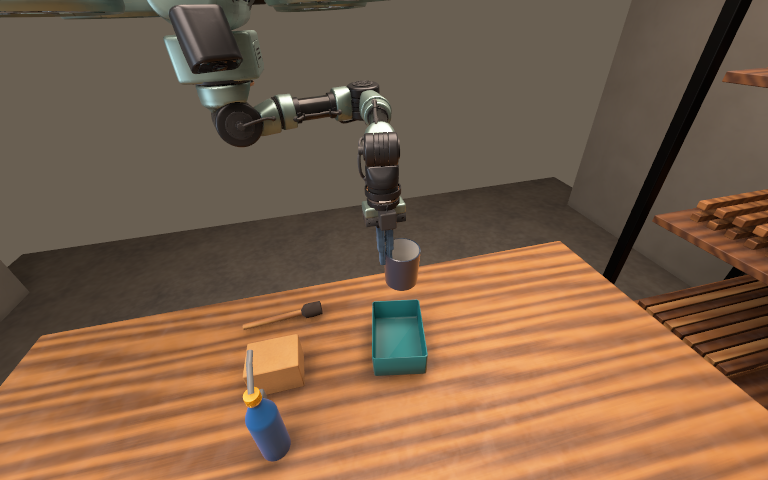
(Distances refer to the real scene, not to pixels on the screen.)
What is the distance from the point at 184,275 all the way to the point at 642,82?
3595 millimetres

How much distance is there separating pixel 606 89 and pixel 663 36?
47.1 centimetres

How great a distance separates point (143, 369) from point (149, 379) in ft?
0.155

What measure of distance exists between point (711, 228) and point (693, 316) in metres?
0.452

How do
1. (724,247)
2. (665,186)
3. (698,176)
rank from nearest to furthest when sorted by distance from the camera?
1. (724,247)
2. (698,176)
3. (665,186)

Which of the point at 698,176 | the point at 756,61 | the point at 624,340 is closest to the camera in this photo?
the point at 624,340

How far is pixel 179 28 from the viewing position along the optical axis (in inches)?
18.75

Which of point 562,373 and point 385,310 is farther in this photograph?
point 385,310

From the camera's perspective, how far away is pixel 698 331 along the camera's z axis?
1.312 m

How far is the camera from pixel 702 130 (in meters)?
1.942

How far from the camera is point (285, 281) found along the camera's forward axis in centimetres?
235.7

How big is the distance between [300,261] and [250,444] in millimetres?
1884

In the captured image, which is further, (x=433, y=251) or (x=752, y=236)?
(x=433, y=251)

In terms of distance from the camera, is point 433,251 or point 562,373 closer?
point 562,373

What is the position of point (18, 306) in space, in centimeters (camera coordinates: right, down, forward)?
(-255.4, 46.5, 225.4)

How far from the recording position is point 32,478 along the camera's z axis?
0.683m

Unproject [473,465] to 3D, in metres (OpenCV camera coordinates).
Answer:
(0.186, 0.468, 0.669)

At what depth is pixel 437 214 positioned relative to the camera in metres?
3.064

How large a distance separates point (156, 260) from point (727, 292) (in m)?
3.629

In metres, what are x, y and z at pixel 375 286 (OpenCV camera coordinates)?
(-0.030, 0.163, 1.130)

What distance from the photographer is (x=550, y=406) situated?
76.3cm

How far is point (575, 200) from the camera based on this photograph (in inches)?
118.37

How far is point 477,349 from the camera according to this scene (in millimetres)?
901
